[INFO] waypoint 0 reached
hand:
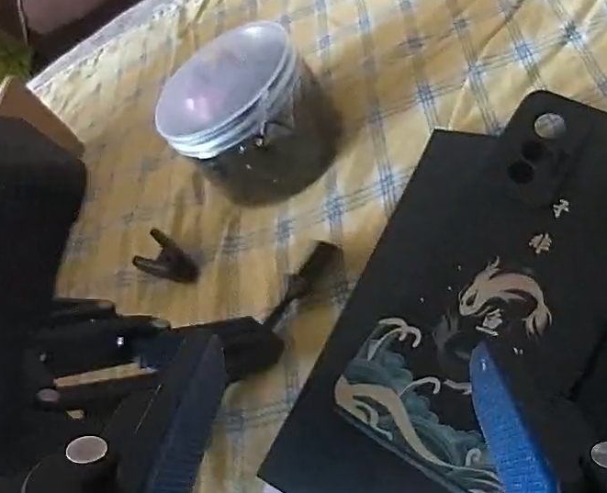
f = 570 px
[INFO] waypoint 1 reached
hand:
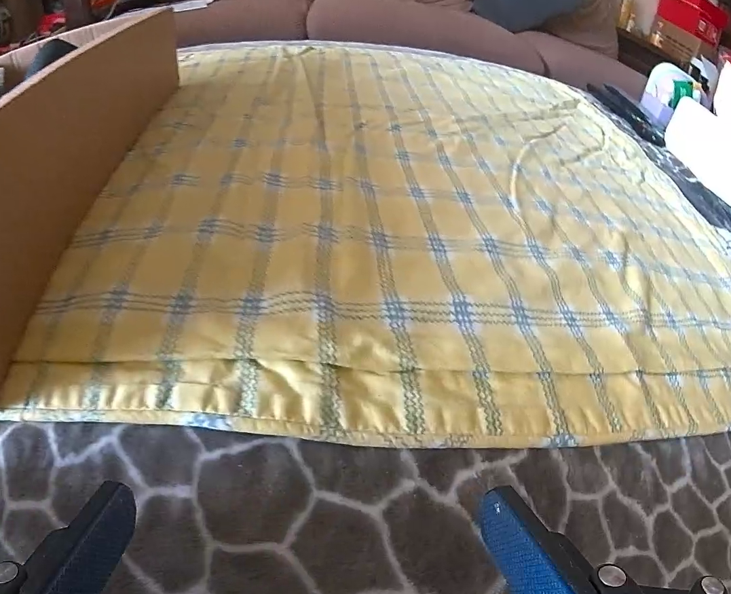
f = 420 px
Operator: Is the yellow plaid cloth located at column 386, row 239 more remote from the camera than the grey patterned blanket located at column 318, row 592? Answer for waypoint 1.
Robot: Yes.
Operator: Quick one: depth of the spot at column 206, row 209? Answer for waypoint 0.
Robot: Roughly 32.1 centimetres.
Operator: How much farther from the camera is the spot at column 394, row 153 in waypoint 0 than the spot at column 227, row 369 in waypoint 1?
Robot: 13.5 centimetres.
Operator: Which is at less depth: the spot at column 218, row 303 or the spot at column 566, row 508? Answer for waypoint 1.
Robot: The spot at column 566, row 508.
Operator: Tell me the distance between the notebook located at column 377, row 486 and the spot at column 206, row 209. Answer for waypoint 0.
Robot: Roughly 19.0 centimetres.
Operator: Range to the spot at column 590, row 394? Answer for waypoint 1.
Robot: Roughly 15.1 centimetres.
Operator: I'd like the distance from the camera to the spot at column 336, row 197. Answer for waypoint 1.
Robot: Roughly 21.9 centimetres.
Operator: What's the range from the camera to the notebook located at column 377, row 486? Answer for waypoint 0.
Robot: Roughly 18.4 centimetres.
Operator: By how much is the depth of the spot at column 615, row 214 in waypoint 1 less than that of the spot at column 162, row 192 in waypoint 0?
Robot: 8.2 centimetres.
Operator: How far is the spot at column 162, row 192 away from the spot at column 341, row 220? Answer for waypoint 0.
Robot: Roughly 13.5 centimetres.
